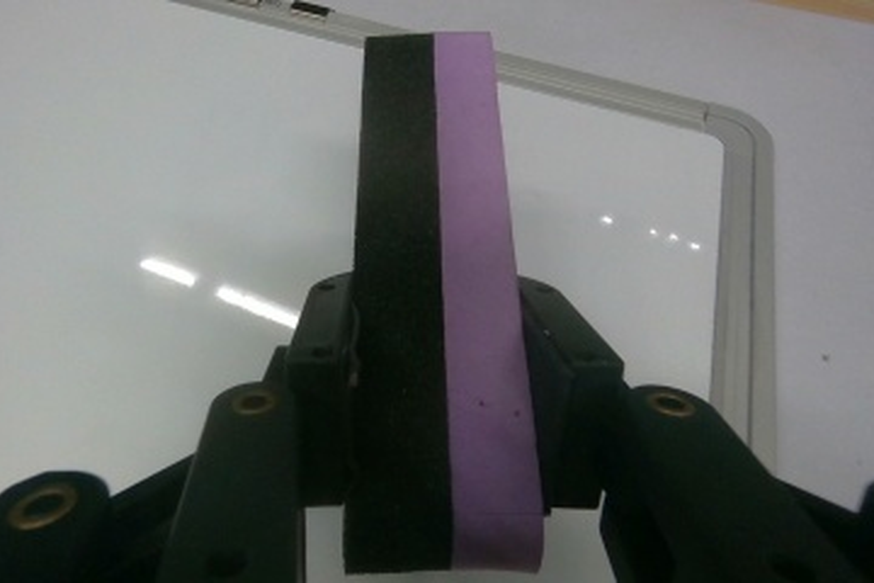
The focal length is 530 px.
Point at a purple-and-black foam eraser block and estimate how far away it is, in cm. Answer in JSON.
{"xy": [445, 499], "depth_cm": 7.7}
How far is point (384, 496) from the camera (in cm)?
7.8
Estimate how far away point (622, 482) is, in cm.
6.7
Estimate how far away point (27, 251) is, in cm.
18.1
